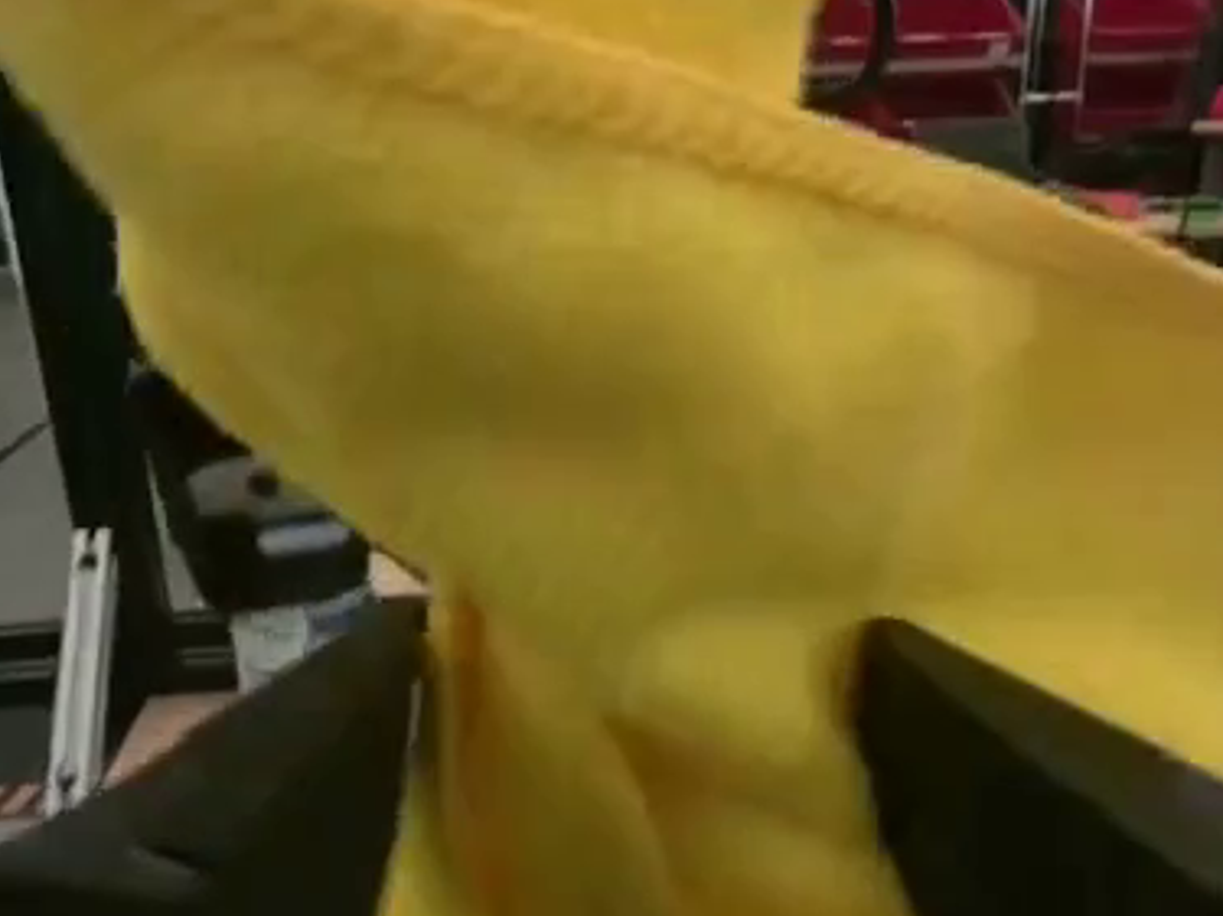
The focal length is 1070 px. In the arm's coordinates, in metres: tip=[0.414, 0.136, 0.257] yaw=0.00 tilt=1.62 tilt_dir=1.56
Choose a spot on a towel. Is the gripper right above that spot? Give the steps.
Towel: at (670, 366)
Going straight down, the gripper lands at: (646, 649)
Error right in the picture ≈ 0.004 m
Error up in the picture ≈ -0.010 m, after correcting for the viewing angle (in raw pixels, the point is above the landing spot)
Picture right, in the arm's axes = (cos(yaw), sin(yaw)) = (cos(0.00), sin(0.00)) = (1.000, 0.000)
Picture up, in the arm's axes = (-sin(yaw), cos(yaw)) = (0.000, 1.000)
Move = error right × picture right + error up × picture up = 0.004 × (1.000, 0.000) + (-0.010) × (0.000, 1.000) = (0.004, -0.010) m
Goal = tip + move = (0.414, 0.136) + (0.004, -0.010) = (0.418, 0.126) m
Distance to move = √(0.004² + (-0.010)²) = 0.011 m
Lined up (within 0.02 m)? 0.011 < 0.02, so yes
